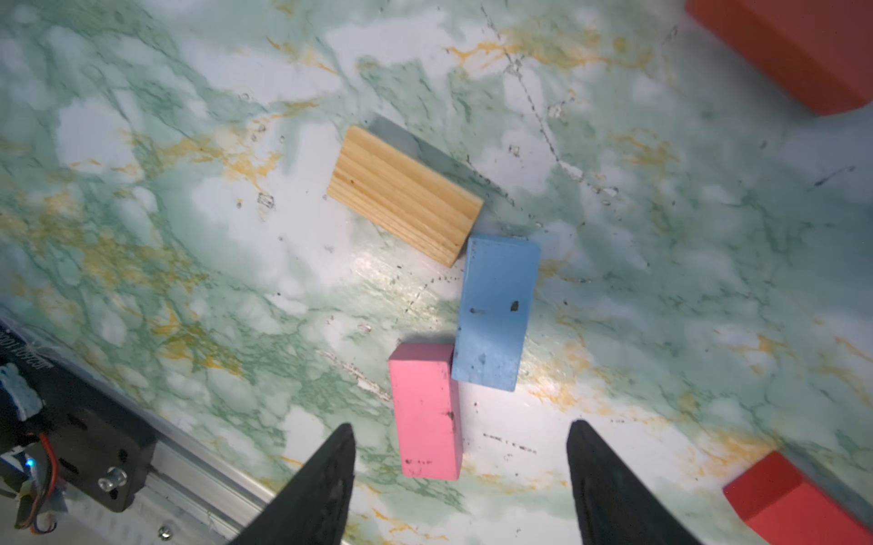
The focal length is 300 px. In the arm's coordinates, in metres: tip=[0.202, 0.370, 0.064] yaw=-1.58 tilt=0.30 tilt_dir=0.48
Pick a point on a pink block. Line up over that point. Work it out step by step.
Pink block: at (426, 409)
Going straight down, the gripper lands at: (468, 370)
Offset right in the image: about -0.019 m
Offset up in the image: about -0.020 m
Image right, in the arm's axes = (cos(yaw), sin(yaw)) = (cos(-1.58), sin(-1.58)) = (-0.009, -1.000)
Image up, in the arm's axes = (-sin(yaw), cos(yaw)) = (1.000, -0.009)
Move = offset right * image right + offset up * image up = -0.019 * (-0.009, -1.000) + (-0.020) * (1.000, -0.009) = (-0.020, 0.019) m
Goal = tip + move = (0.202, 0.370) + (-0.020, 0.019) = (0.182, 0.389) m
Length of the move = sqrt((-0.020)^2 + 0.019^2) = 0.028 m
Already lined up (within 0.02 m)? 0.028 >= 0.02, so no
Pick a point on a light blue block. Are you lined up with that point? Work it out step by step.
Light blue block: at (495, 311)
Going straight down, the gripper lands at: (468, 370)
Offset right in the image: about 0.012 m
Offset up in the image: about 0.026 m
Image right, in the arm's axes = (cos(yaw), sin(yaw)) = (cos(-1.58), sin(-1.58)) = (-0.009, -1.000)
Image up, in the arm's axes = (-sin(yaw), cos(yaw)) = (1.000, -0.009)
Move = offset right * image right + offset up * image up = 0.012 * (-0.009, -1.000) + 0.026 * (1.000, -0.009) = (0.026, -0.012) m
Goal = tip + move = (0.202, 0.370) + (0.026, -0.012) = (0.228, 0.358) m
Length of the move = sqrt(0.026^2 + (-0.012)^2) = 0.029 m
Lined up (within 0.02 m)? 0.029 >= 0.02, so no
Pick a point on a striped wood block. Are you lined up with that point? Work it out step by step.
Striped wood block: at (401, 193)
Going straight down, the gripper lands at: (468, 370)
Offset right in the image: about -0.028 m
Offset up in the image: about 0.072 m
Image right, in the arm's axes = (cos(yaw), sin(yaw)) = (cos(-1.58), sin(-1.58)) = (-0.009, -1.000)
Image up, in the arm's axes = (-sin(yaw), cos(yaw)) = (1.000, -0.009)
Move = offset right * image right + offset up * image up = -0.028 * (-0.009, -1.000) + 0.072 * (1.000, -0.009) = (0.072, 0.027) m
Goal = tip + move = (0.202, 0.370) + (0.072, 0.027) = (0.274, 0.397) m
Length of the move = sqrt(0.072^2 + 0.027^2) = 0.077 m
Lined up (within 0.02 m)? 0.077 >= 0.02, so no
